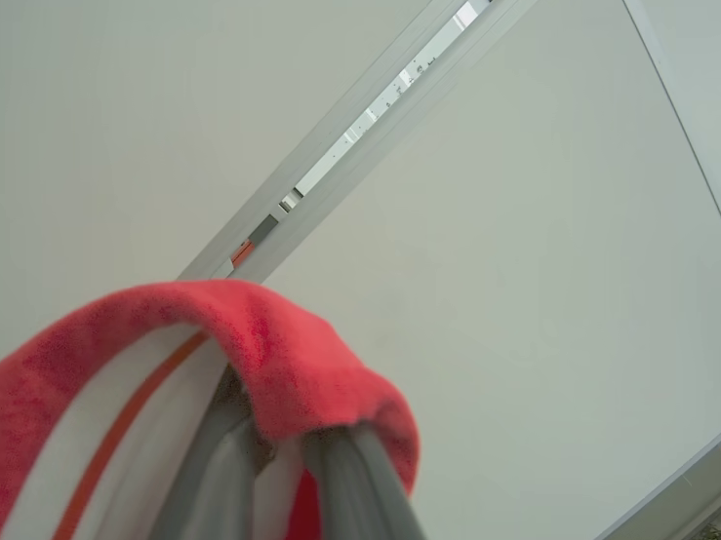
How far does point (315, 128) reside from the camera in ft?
1.859

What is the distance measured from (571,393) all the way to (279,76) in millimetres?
684

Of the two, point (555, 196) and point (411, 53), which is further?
point (555, 196)

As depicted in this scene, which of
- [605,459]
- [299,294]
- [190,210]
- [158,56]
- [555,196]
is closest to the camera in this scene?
[158,56]

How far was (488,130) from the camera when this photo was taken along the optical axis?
638 mm

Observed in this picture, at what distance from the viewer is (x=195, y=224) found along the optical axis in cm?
55.2

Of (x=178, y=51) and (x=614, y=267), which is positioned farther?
(x=614, y=267)

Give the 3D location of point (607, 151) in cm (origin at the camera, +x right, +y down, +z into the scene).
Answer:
(32.2, -15.6, 70.8)

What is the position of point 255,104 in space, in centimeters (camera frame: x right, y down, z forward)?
(-11.7, -18.4, 53.1)

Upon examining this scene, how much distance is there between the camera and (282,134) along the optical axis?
554 mm

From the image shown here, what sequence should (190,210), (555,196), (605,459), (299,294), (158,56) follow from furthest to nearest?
(605,459) → (555,196) → (299,294) → (190,210) → (158,56)

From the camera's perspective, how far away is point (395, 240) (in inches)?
25.48

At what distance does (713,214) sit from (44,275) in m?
0.949

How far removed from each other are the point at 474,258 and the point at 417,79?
25.1 centimetres

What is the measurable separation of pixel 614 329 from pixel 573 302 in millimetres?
105

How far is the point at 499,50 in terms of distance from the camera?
1.987 feet

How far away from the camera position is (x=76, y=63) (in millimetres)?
448

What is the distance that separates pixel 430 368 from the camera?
0.741 meters

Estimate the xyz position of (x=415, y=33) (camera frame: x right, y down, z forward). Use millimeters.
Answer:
(59, -264, 567)

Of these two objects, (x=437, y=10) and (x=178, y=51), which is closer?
(x=178, y=51)

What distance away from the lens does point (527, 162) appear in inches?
26.46

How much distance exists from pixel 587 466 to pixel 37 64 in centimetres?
105.4

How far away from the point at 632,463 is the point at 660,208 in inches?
19.89
